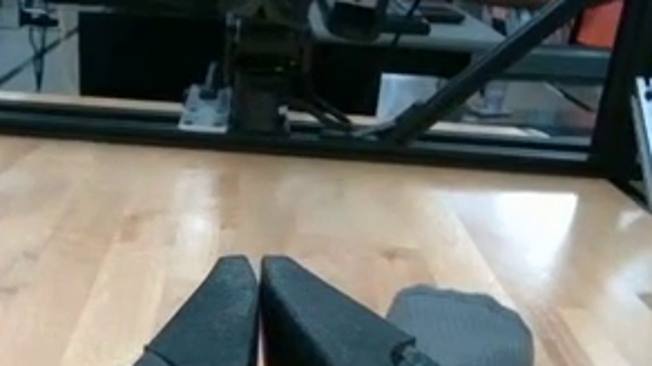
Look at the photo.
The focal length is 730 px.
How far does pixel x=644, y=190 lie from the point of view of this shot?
The depth is 77.0cm.
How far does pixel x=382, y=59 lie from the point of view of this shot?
The depth is 108.9cm.
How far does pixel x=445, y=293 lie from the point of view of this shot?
The depth is 41.6cm.
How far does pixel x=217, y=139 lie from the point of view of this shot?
The depth is 74.2cm.
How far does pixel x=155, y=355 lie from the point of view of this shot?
The depth is 7.0cm.
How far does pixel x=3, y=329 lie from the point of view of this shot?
The depth is 40.1cm.
